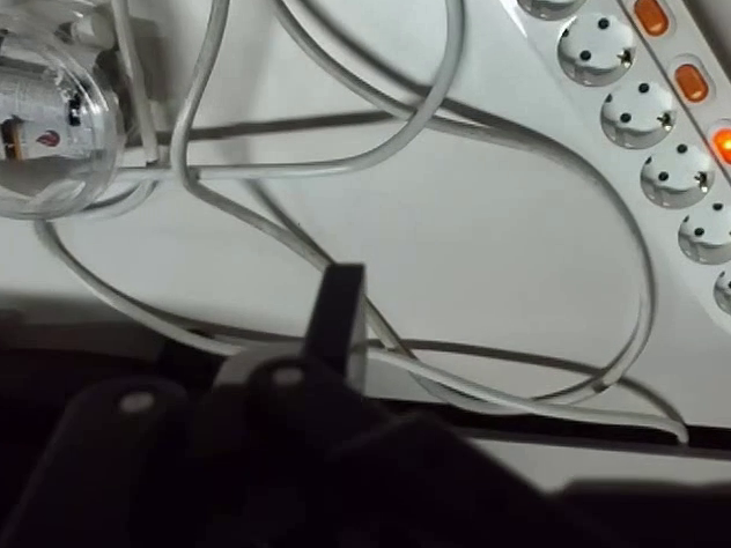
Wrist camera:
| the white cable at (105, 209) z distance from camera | 54.1 centimeters |
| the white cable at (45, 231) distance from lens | 55.8 centimeters |
